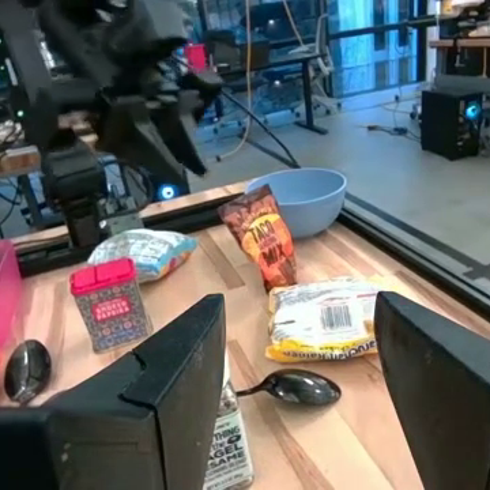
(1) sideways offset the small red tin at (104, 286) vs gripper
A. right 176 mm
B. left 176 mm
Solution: B
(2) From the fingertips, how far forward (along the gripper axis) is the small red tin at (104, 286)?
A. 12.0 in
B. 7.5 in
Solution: A
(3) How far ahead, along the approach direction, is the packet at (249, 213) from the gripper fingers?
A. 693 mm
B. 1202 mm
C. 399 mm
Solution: C
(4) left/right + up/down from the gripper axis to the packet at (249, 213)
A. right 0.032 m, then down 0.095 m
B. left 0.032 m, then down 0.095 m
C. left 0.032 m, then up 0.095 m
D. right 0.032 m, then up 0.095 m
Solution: B
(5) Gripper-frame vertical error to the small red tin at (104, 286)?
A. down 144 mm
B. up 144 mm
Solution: A
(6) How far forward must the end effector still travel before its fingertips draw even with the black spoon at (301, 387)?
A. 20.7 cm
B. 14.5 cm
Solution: A
